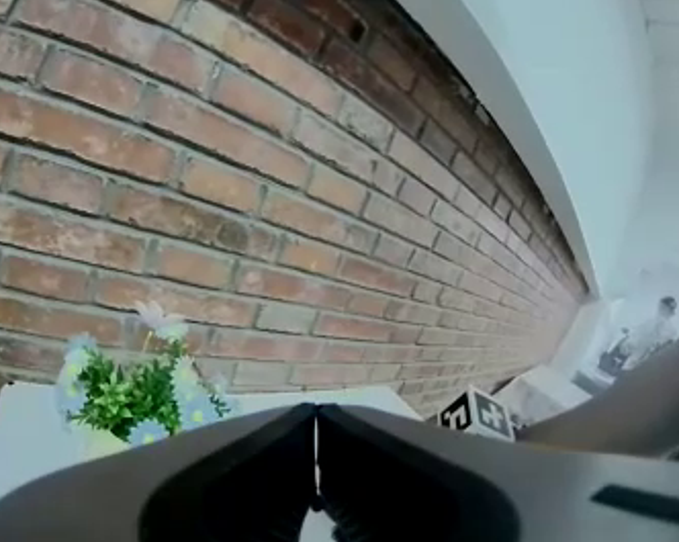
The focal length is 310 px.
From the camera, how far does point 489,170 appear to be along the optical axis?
0.719 metres

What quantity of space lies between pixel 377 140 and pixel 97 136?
407mm

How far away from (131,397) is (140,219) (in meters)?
0.210

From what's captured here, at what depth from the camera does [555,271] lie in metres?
1.416

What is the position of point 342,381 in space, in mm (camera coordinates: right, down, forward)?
(10, 256, 695)

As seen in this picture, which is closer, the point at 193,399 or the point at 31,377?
the point at 193,399

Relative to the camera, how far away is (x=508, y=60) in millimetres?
395

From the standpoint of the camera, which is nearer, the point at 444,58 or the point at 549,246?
the point at 444,58

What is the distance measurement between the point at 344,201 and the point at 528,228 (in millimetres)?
824

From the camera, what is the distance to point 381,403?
0.720 m

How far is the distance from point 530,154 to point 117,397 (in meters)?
0.871

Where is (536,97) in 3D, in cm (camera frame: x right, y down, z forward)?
(37.5, -31.6, 48.1)

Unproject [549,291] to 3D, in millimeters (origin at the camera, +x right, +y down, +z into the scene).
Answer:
(1104, 115, 1485)

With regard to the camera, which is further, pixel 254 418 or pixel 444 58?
pixel 444 58

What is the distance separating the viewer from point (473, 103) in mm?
591

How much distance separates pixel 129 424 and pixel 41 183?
0.277 meters

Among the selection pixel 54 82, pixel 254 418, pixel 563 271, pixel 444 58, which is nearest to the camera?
pixel 254 418

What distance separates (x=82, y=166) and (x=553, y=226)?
58.08 inches

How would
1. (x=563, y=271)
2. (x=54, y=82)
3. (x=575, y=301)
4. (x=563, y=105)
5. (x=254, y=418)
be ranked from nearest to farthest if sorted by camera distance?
1. (x=254, y=418)
2. (x=54, y=82)
3. (x=563, y=105)
4. (x=563, y=271)
5. (x=575, y=301)

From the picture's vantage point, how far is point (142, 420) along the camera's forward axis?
0.227m

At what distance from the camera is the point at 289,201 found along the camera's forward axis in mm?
439

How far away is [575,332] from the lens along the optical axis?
242.8cm

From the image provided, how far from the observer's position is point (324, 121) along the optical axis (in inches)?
16.50
